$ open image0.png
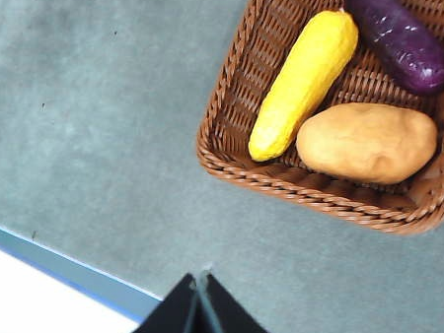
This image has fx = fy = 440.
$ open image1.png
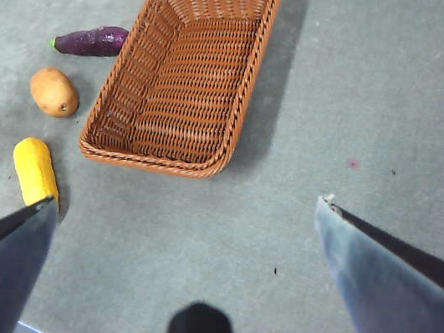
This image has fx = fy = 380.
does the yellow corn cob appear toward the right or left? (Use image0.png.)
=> right
